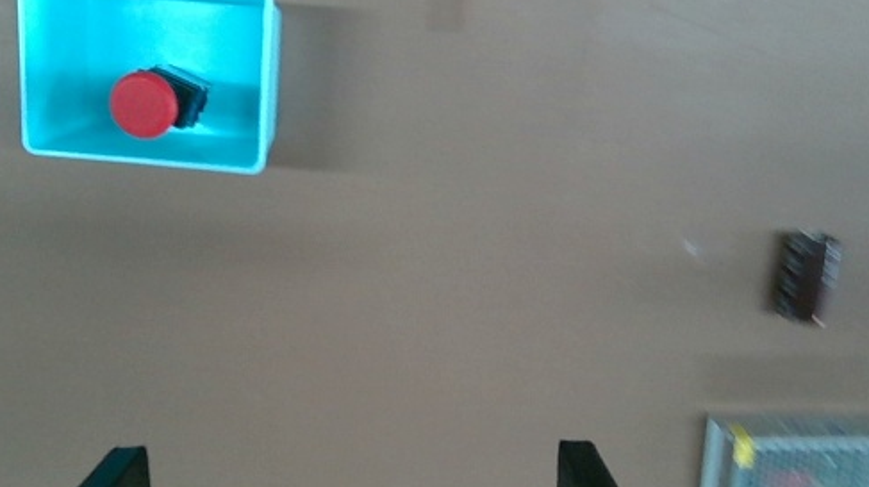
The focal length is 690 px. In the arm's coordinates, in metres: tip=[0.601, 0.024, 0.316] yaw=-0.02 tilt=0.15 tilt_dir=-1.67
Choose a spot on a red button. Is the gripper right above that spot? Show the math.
Red button: pixel (143, 102)
Where the gripper would land: (391, 176)
Error right in the picture: about -0.139 m
Error up in the picture: about 0.062 m
Picture right, in the arm's axes = (cos(yaw), sin(yaw)) = (cos(-0.02), sin(-0.02)) = (1.000, -0.020)
Picture up, in the arm's axes = (-sin(yaw), cos(yaw)) = (0.020, 1.000)
Move = error right * picture right + error up * picture up = -0.139 * (1.000, -0.020) + 0.062 * (0.020, 1.000) = (-0.138, 0.065) m
Goal = tip + move = (0.601, 0.024) + (-0.138, 0.065) = (0.463, 0.089) m
Distance to move = sqrt((-0.138)^2 + 0.065^2) = 0.153 m
Lined up (within 0.02 m)? 0.153 >= 0.02, so no
